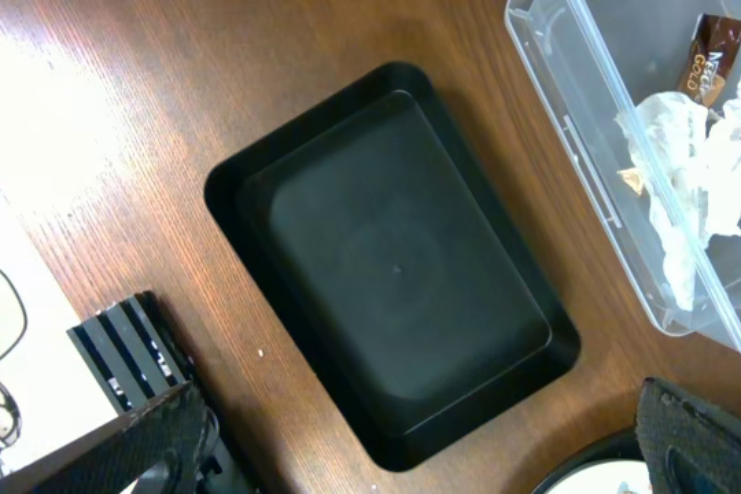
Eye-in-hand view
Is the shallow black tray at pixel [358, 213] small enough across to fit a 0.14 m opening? no
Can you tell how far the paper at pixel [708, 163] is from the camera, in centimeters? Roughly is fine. approx. 34 cm
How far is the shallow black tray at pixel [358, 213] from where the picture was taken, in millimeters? approx. 365 mm
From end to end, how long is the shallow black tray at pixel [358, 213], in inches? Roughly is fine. approx. 11 in
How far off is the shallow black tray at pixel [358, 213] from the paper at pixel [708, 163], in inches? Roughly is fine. approx. 11 in
